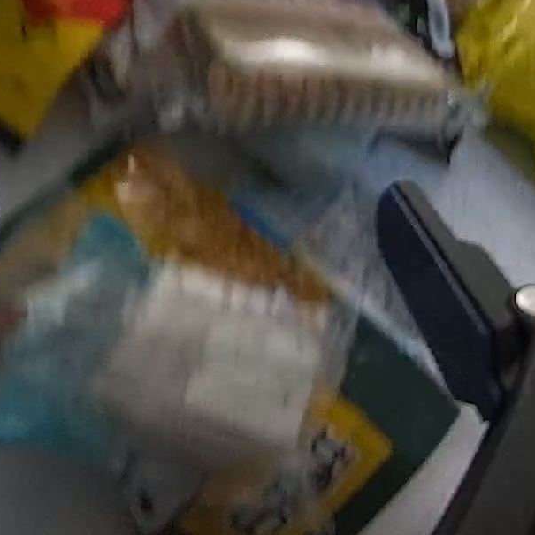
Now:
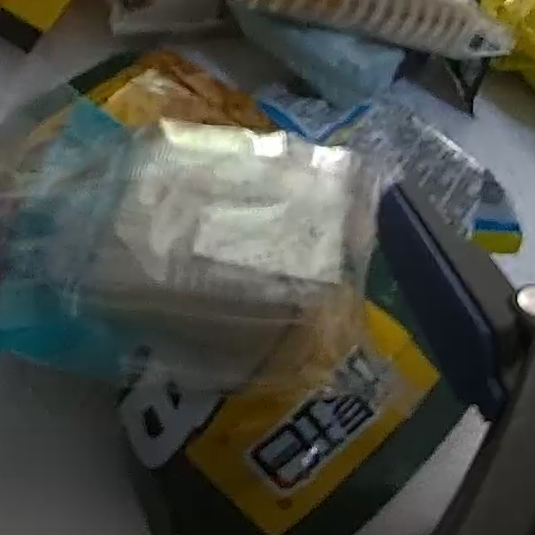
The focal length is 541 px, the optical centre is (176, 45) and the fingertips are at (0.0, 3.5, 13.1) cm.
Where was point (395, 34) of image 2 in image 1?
[367, 125]
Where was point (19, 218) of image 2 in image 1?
[19, 340]
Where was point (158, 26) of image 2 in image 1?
[134, 117]
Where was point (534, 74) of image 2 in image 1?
[516, 118]
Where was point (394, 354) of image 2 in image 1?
[352, 432]
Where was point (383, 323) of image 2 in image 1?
[343, 411]
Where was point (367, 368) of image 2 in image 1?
[328, 447]
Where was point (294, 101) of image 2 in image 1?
[266, 191]
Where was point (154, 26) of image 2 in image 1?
[130, 117]
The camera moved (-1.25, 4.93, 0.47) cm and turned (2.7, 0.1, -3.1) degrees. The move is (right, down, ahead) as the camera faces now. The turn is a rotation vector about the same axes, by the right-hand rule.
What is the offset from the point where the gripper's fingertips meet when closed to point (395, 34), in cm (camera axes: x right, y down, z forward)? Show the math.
In image 1: (367, 125)
Lens distortion: significant, but it mostly cancels in the depth
Corrected for the turn = (367, 125) rotated by (-2.7, -0.1, 3.1) degrees = (362, 161)
Shift in y = 161 - 34 = 127 px
Pixels from centre = 161 - 45 = 116 px
Depth = (focal length × move down - pixels from centre × move ahead) / shift = (541 × 4.93 - 116 × 0.47) / 127 = (2667.13 - 54.52) / 127 = 2612.61 / 127 = 20.6 cm
Right of the camera ≈ 8.8 cm
Down from the camera ≈ -0.5 cm
From the fingertips = (right, down, depth) - fingertips = (8.8, -0.5, 20.6) - (0.0, 3.5, 13.1) = (8.8, -4.0, 7.5) cm
Between the fingers? no
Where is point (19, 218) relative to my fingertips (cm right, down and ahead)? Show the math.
In image 1: (19, 340)
Lens distortion: too large to triangulate
Depth by eye ≈ 11.2 cm
Right of the camera ≈ -3.5 cm
Down from the camera ≈ 3.8 cm
From the fingertips = (right, down, depth) - fingertips = (-3.5, 3.8, 11.2) - (0.0, 3.5, 13.1) = (-3.5, 0.3, -1.9) cm
Between the fingers? maybe
